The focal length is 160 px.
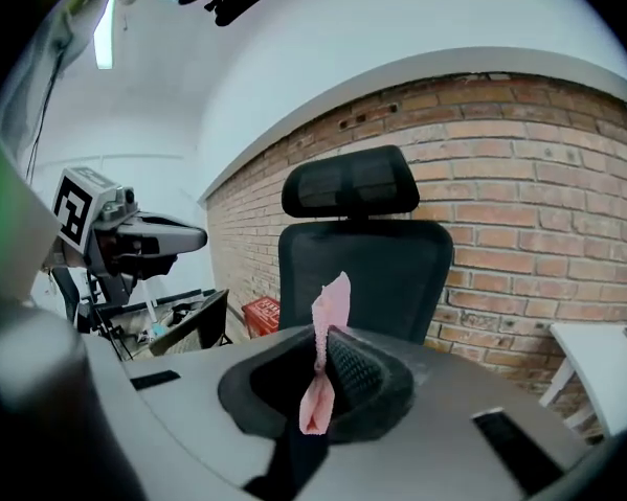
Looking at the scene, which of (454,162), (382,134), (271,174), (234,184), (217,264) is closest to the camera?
(454,162)

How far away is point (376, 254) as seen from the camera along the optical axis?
428mm

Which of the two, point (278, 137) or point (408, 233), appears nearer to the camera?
point (408, 233)

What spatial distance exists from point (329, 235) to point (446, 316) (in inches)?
18.19

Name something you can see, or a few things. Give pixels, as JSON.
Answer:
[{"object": "cloth", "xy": [317, 407]}]

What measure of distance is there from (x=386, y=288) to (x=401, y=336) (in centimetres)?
13.7

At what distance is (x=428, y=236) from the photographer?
35.6 centimetres

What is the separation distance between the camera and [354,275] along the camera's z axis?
45.5 cm

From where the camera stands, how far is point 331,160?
42.7cm

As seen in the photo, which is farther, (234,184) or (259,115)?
(234,184)

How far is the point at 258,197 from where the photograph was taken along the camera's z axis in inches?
40.11

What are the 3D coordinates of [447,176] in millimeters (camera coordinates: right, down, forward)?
(383, -211, 341)

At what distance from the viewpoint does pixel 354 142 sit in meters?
0.52

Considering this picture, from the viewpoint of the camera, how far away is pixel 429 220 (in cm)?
39.8

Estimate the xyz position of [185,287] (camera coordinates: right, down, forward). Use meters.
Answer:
(-1.908, 0.559, 2.007)

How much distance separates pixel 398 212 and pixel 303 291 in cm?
39.0

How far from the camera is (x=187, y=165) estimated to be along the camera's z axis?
75.52 inches

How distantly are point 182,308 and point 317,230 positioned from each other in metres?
1.95
